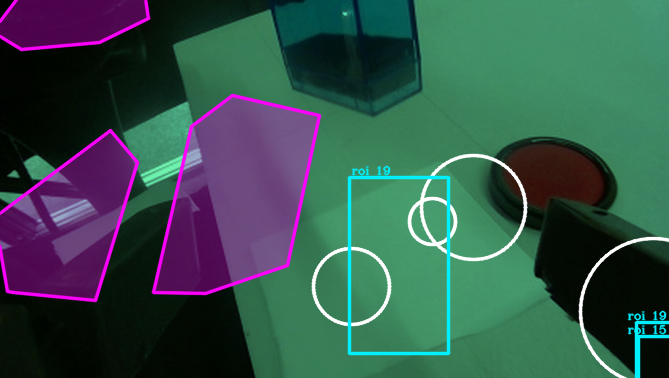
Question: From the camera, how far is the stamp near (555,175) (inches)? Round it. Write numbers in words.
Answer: Eight inches

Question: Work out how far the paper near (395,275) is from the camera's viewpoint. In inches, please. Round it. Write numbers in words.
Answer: Eight inches

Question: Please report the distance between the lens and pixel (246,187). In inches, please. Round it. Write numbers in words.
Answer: Eleven inches

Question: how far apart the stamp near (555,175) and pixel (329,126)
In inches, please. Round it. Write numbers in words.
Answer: Seven inches

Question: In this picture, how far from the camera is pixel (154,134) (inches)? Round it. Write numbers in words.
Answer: Fifty-six inches

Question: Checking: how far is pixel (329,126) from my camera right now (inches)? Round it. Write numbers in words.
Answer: Twelve inches

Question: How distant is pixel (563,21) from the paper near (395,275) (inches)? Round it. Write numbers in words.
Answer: Twelve inches

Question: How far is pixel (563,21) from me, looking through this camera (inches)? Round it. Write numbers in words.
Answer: Thirteen inches

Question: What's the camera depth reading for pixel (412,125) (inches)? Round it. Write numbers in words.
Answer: Eleven inches

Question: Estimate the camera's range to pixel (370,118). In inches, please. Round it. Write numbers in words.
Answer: Eleven inches

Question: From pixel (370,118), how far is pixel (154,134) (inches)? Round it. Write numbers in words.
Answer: Fifty-five inches

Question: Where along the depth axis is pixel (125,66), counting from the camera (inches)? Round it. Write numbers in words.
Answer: Thirteen inches

